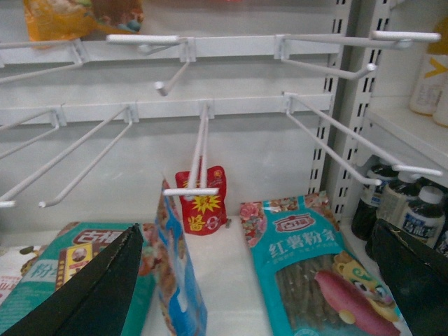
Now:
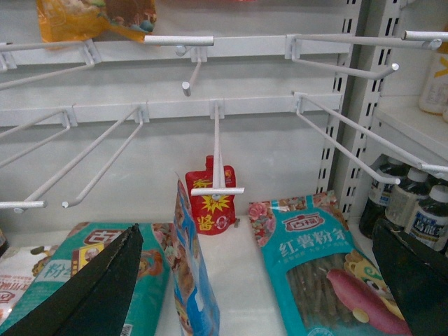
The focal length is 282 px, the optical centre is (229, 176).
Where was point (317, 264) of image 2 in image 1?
[306, 265]
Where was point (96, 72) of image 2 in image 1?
[85, 71]
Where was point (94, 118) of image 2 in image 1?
[83, 118]
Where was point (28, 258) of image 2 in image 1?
[17, 258]
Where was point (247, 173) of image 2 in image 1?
[239, 173]
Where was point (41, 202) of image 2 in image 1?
[12, 202]
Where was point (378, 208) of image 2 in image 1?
[370, 209]
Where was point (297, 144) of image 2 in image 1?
[289, 145]
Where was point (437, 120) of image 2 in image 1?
[427, 120]
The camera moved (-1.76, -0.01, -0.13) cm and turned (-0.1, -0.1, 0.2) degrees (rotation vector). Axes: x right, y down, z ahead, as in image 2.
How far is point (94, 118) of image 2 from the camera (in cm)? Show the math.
In image 1: (83, 118)
Lens distortion: small
Corrected for the turn = (83, 118) rotated by (0.1, 0.1, -0.2) degrees = (83, 118)
Shift in x = 83 - 94 = -11 px
Pixels from centre = 83 - 229 = -146 px
Depth = (focal length * move right - pixels from centre * move ahead) / shift = (282 * (-1.76) - (-146) * (-0.13)) / (-11) = (-496.32 - 18.98) / (-11) = -515.3 / (-11) = 46.8 cm
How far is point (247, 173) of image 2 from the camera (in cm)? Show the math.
In image 1: (239, 173)
Lens distortion: small
Corrected for the turn = (239, 173) rotated by (0.1, 0.1, -0.2) degrees = (239, 172)
Shift in x = 239 - 247 = -8 px, too small to triangulate
Depth ≈ 59.8 cm
